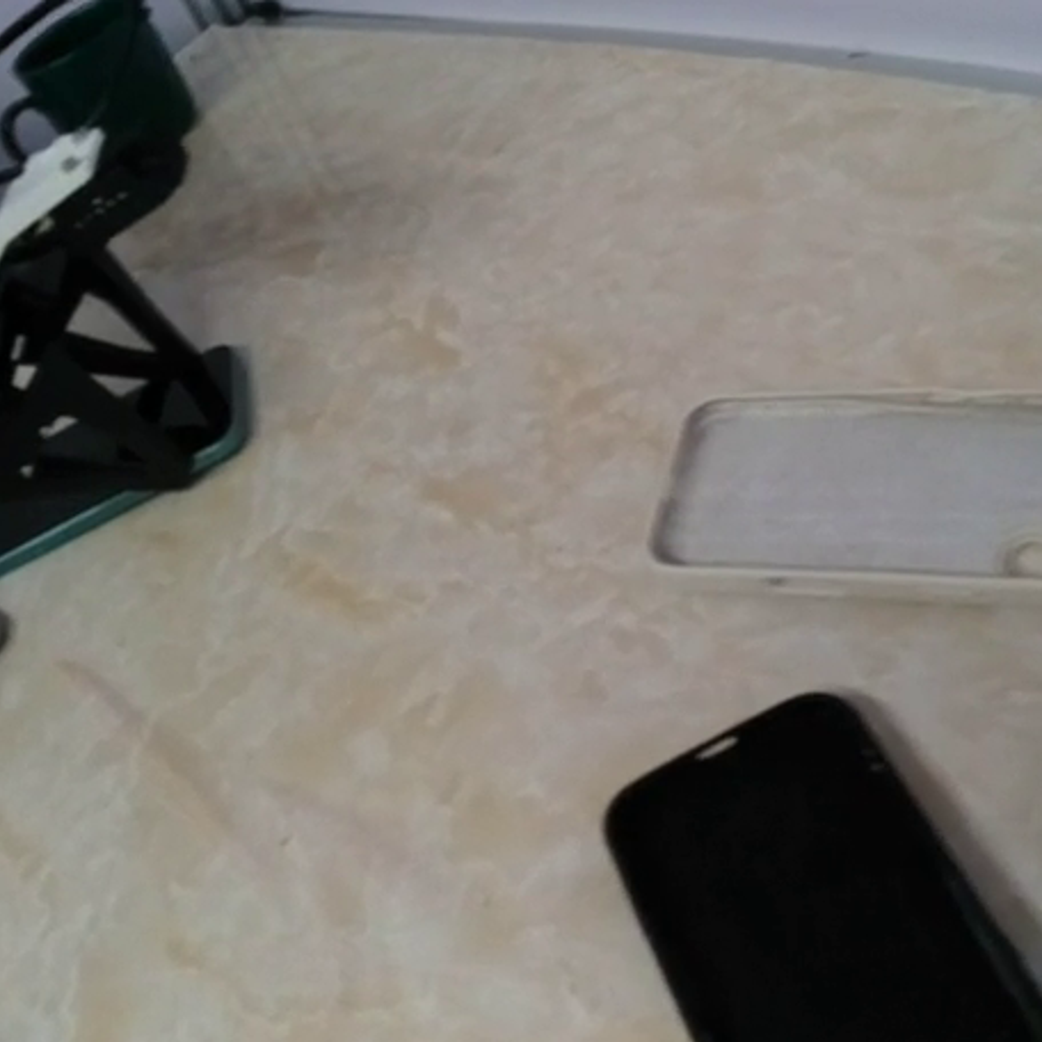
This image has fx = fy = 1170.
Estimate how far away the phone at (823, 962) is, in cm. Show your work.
Physical size ≈ 7.6 cm
Opposite edges: (693, 1037), (965, 882)
Size in the image = √((965 - 693)² + (1037 - 882)²) = 313 px
Distance from the camera = focal length · physical size / size in the image = 1170 · 7.6 / 313 = 28.4 cm
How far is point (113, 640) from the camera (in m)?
0.418
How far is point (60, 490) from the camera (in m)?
0.424
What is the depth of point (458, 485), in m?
0.412
